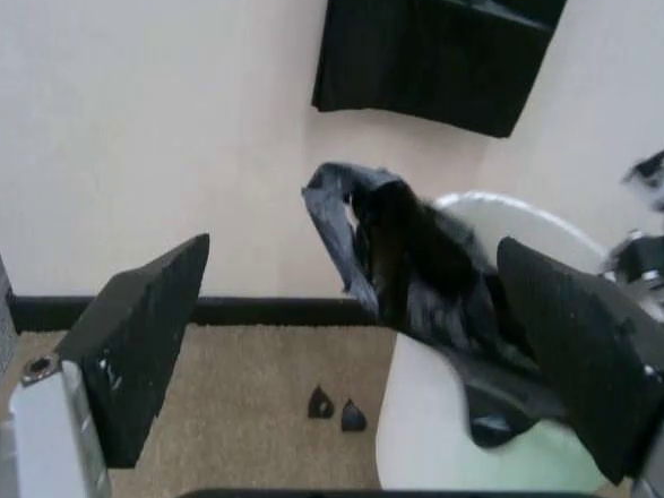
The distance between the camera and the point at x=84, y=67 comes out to 0.437 m.
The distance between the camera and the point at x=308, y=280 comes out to 0.688 m.
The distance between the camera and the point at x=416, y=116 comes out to 0.535 m.
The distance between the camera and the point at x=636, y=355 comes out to 0.075 m.
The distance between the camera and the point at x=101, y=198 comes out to 0.524 m.
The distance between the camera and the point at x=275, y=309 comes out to 0.701 m.
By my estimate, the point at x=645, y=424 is 0.074 m from the camera.
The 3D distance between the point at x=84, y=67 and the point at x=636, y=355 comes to 0.546 m.
